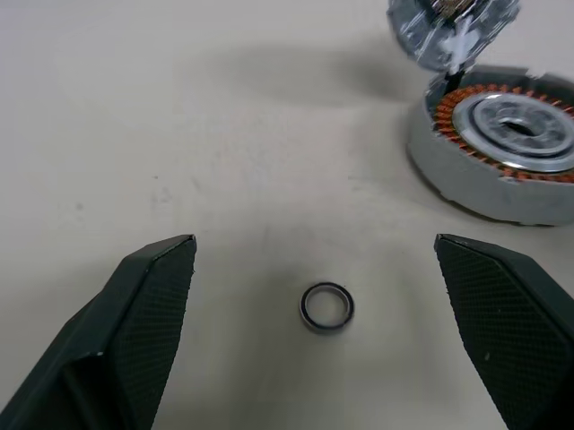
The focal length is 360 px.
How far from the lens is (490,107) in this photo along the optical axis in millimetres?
167

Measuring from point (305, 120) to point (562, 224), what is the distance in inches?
5.07

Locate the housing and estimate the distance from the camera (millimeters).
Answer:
(502, 142), 150 millimeters

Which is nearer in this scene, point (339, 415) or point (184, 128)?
point (339, 415)

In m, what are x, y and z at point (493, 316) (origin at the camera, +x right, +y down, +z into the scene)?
(0.044, 0.022, 0.075)

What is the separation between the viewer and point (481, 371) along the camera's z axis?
0.259ft

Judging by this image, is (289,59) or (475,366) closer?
(475,366)

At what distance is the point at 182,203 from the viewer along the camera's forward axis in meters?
0.154

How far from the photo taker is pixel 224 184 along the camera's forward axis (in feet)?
0.532

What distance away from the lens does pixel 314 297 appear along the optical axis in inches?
4.97

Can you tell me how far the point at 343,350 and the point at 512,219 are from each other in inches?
3.65

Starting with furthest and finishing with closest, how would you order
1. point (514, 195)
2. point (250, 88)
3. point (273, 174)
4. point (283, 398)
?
1. point (250, 88)
2. point (273, 174)
3. point (514, 195)
4. point (283, 398)

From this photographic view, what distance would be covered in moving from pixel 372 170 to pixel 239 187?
0.064 metres

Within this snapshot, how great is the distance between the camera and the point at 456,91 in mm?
181

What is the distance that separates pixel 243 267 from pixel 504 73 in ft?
0.557

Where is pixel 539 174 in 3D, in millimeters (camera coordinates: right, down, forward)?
(102, -17, 140)

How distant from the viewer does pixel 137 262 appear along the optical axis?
0.243 feet

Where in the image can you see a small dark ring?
(327, 307)

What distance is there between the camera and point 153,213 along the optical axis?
0.492 ft
